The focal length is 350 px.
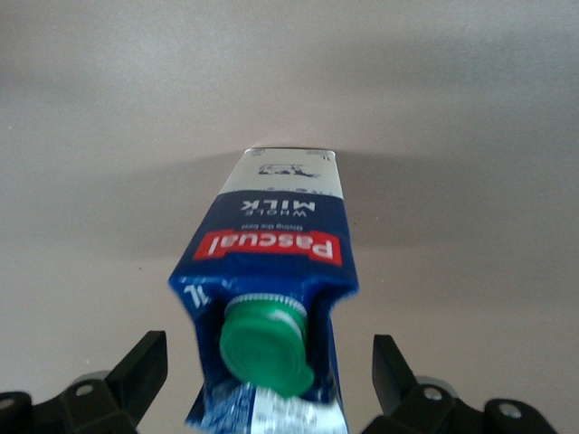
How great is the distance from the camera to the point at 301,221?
0.521 ft

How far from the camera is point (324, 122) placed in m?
0.281

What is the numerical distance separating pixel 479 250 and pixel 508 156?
8.9 cm

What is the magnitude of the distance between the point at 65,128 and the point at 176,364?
0.271m

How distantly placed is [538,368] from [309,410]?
384 millimetres

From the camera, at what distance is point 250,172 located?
222 millimetres

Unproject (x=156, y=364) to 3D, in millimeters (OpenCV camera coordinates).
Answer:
(-54, 58, 139)

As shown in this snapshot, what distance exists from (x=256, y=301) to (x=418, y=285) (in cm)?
26.6

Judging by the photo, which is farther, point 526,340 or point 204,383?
point 526,340

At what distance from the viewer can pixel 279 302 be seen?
0.119 metres

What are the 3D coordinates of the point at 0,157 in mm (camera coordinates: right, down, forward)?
(-251, -54, 299)

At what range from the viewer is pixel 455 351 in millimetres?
380

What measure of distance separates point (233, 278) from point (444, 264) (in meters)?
0.270

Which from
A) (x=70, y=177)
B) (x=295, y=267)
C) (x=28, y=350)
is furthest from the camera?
(x=28, y=350)

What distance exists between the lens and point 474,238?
1.053 feet

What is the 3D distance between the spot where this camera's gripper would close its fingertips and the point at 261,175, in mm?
103

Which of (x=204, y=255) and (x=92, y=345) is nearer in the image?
(x=204, y=255)

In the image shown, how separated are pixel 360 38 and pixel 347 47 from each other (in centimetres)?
1.1

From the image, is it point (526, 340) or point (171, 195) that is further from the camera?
point (526, 340)

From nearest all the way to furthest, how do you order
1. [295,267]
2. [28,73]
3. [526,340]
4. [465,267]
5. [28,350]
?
[295,267] < [28,73] < [465,267] < [526,340] < [28,350]

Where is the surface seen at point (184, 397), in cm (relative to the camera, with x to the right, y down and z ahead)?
(-13.1, 21.4, 42.2)

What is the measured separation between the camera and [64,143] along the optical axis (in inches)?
11.53

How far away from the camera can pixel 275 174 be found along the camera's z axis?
21.8 cm

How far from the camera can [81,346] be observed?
390mm

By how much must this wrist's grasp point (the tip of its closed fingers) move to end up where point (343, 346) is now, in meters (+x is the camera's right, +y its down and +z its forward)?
(0.066, 0.075, 0.217)

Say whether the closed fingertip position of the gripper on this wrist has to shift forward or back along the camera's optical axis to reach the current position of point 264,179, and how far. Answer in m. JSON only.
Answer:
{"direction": "forward", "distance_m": 0.044}

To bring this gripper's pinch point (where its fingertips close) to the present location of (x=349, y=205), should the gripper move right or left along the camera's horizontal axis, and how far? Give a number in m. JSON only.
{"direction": "right", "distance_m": 0.061}
